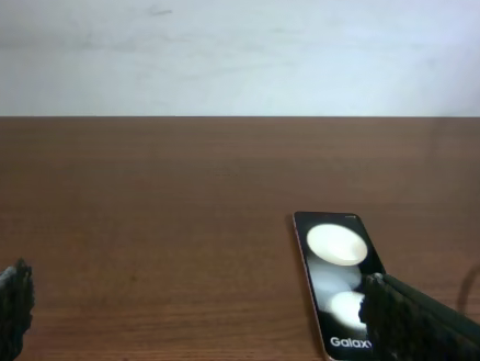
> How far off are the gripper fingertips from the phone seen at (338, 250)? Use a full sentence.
Right now, the phone seen at (338, 250) is 277 mm from the gripper tips.
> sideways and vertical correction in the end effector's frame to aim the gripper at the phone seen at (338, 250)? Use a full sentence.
To line the gripper up with the phone seen at (338, 250) in its own frame, it should move 125 mm to the right and 149 mm down.
